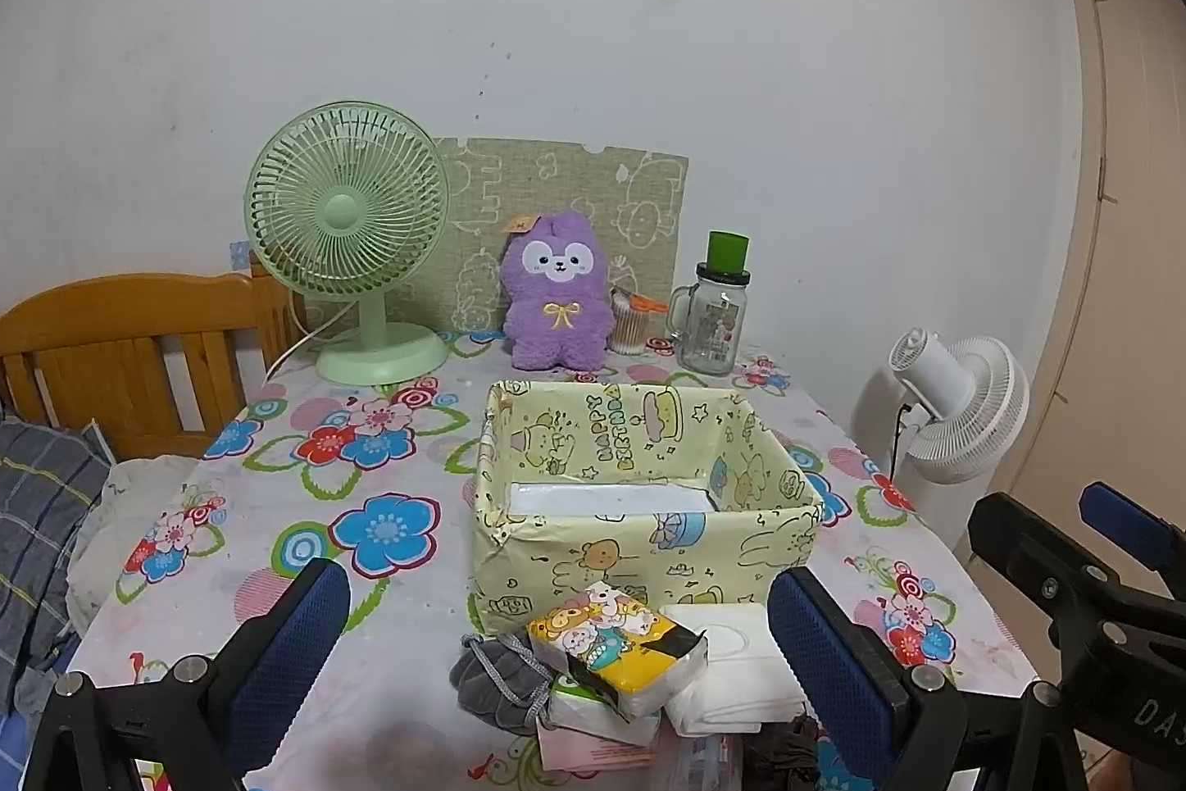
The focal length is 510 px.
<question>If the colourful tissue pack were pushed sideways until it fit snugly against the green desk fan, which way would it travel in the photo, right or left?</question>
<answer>left</answer>
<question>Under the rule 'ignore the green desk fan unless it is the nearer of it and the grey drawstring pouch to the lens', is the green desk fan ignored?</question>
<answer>yes</answer>
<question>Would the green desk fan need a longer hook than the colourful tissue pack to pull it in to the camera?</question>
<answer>yes</answer>
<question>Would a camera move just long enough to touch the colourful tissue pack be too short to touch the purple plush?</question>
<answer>yes</answer>
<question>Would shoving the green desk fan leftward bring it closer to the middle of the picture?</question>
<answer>no</answer>
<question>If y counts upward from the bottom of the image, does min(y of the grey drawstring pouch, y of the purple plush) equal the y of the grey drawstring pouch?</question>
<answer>yes</answer>
